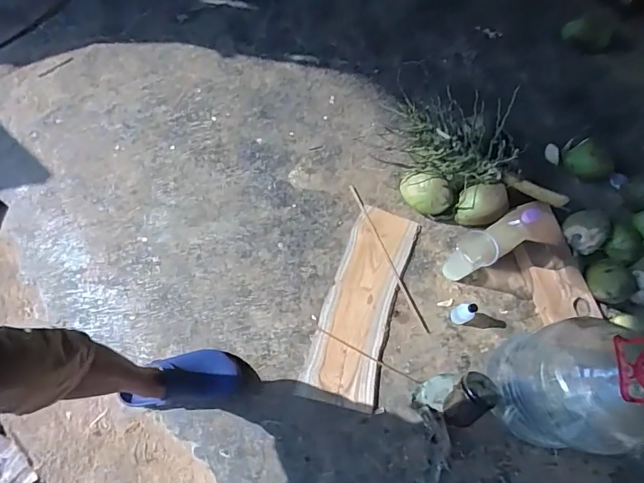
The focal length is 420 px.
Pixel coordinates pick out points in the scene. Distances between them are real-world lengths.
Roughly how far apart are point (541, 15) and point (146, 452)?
5.992ft

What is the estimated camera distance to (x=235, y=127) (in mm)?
1225

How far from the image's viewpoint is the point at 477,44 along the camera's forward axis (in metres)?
1.430

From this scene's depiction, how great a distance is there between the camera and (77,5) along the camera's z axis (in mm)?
1341

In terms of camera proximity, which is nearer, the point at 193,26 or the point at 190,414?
the point at 190,414

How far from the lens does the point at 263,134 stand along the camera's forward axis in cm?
122.9

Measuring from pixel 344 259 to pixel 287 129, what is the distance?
426 millimetres

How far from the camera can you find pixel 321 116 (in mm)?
1244

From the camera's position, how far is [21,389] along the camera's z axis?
525 mm

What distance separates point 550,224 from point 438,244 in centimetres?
29.1

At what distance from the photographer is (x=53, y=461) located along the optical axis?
994 millimetres

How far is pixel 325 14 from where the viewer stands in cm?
135.1

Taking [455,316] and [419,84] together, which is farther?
[419,84]

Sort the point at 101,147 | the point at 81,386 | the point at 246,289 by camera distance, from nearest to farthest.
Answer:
the point at 81,386
the point at 246,289
the point at 101,147

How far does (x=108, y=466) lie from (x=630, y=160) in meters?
1.608

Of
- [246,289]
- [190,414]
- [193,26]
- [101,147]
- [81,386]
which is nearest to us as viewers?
[81,386]

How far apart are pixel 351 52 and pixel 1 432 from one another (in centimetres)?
140.2

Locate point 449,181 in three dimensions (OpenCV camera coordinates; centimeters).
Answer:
(33.3, -15.8, 110.3)

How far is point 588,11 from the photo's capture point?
1.339 meters

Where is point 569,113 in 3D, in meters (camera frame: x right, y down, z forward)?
(0.744, -0.386, 1.271)

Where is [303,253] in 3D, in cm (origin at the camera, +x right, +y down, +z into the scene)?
(-4.9, 3.2, 110.8)

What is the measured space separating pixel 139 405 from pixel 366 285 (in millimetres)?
598
